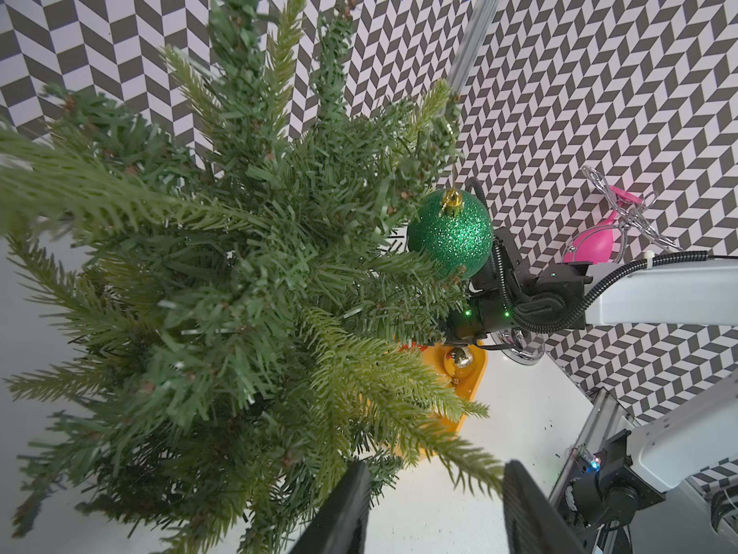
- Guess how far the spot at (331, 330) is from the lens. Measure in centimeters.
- Approximately 17.5cm
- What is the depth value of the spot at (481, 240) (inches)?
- Approximately 7.3in
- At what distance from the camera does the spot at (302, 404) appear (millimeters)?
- Approximately 160mm
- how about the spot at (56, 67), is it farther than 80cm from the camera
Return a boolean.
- False
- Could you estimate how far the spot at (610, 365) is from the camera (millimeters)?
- Approximately 623mm
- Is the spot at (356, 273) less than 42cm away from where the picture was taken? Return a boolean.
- True
